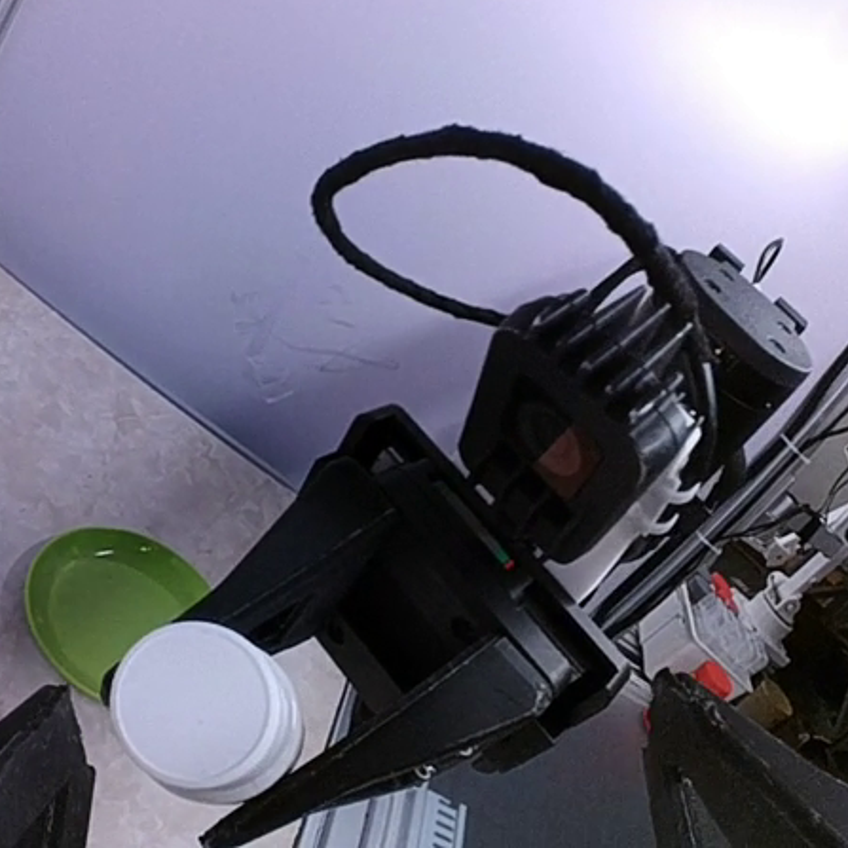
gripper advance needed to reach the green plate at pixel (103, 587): 27.0 cm
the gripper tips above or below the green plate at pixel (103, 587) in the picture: Below
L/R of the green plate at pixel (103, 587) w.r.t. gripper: Left
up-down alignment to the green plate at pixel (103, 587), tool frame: 22.6 cm down
